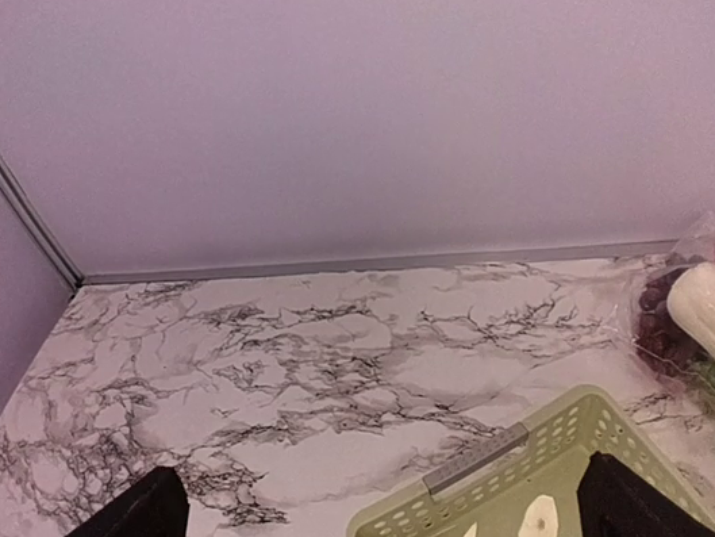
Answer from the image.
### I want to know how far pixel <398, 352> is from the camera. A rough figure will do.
approximately 19 in

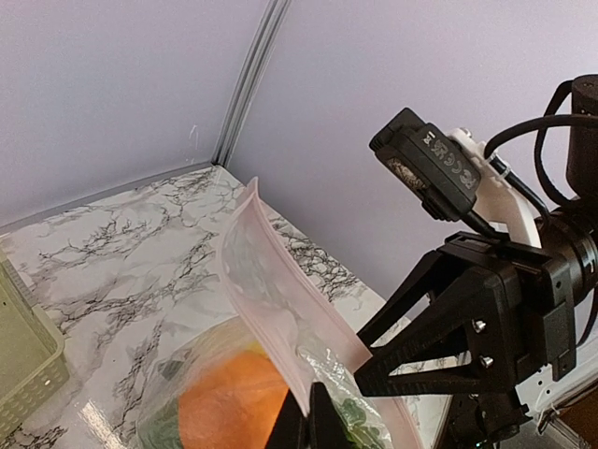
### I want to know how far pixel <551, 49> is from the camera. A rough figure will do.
approximately 13 in

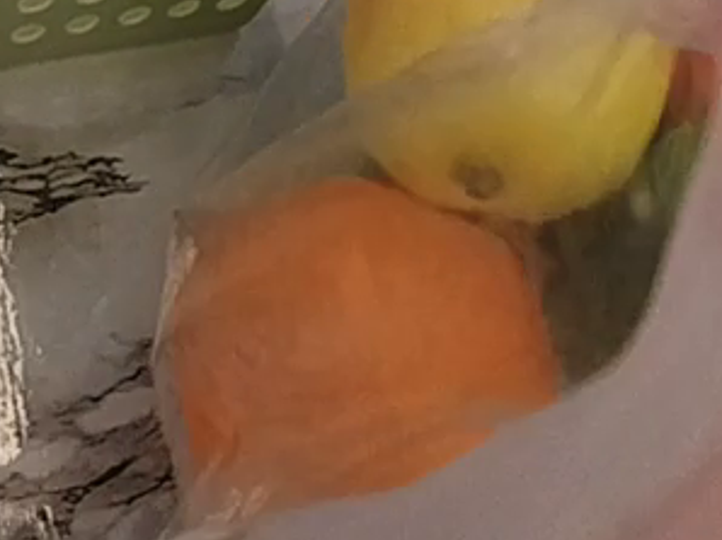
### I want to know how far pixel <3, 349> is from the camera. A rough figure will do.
approximately 7 in

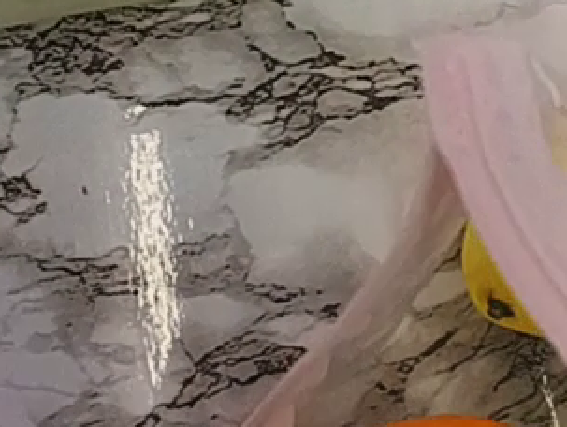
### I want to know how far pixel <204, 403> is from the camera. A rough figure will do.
approximately 6 in

